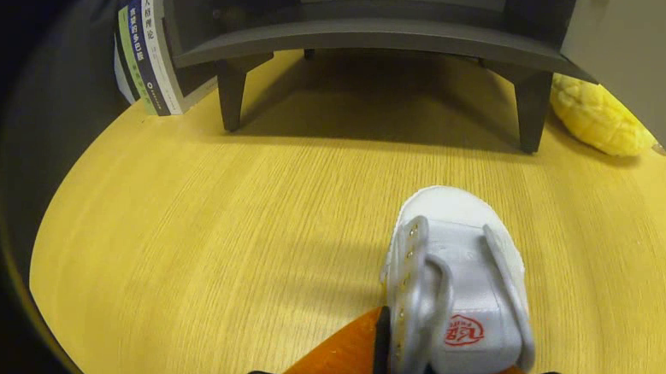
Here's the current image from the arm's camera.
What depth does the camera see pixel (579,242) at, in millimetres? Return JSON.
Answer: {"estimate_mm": 160}
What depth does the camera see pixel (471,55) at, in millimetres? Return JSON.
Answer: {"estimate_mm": 169}
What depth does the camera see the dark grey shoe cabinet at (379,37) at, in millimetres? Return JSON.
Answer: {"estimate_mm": 184}
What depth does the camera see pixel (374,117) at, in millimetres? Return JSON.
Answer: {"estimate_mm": 304}
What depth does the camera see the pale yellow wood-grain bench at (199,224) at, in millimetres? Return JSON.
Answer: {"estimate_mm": 242}
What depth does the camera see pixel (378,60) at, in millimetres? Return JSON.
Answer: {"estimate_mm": 417}
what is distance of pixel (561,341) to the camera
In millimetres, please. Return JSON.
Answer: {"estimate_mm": 115}
